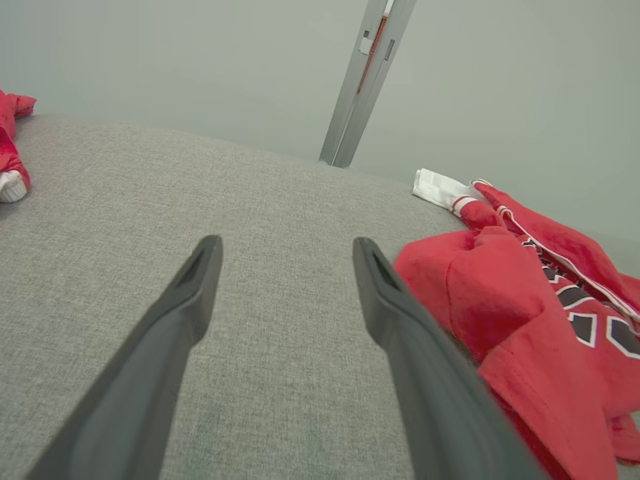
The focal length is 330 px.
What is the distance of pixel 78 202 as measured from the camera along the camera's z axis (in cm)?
22.3

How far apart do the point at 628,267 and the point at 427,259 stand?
1.167 ft

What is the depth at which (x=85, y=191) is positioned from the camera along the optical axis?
0.769ft

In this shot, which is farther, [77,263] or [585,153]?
[585,153]

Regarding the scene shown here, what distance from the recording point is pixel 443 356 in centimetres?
7.0

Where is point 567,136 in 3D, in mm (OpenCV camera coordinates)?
(515, -217, 721)

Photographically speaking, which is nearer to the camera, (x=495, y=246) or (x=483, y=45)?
(x=495, y=246)

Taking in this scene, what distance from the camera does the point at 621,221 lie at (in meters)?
0.86

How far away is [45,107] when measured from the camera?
0.60 meters

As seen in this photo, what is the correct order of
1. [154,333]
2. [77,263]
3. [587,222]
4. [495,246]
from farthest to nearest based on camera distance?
[587,222] → [495,246] → [77,263] → [154,333]

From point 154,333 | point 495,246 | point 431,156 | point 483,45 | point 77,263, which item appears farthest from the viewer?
point 431,156

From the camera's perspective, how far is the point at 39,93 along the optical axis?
0.58 m

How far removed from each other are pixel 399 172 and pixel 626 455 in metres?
0.62

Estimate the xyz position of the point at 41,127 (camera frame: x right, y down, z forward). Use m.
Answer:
(-0.300, -0.122, 0.304)

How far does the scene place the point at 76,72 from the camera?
56.6 centimetres

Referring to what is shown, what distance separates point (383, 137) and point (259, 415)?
646 millimetres

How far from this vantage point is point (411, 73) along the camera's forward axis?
628mm

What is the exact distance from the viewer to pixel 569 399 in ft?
0.54

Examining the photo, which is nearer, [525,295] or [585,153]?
[525,295]

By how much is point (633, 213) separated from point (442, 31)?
26.56 inches

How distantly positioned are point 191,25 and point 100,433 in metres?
0.68

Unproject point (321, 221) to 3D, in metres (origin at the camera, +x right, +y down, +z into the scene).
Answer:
(0.001, -0.017, 0.294)

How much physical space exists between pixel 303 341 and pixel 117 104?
26.61 inches
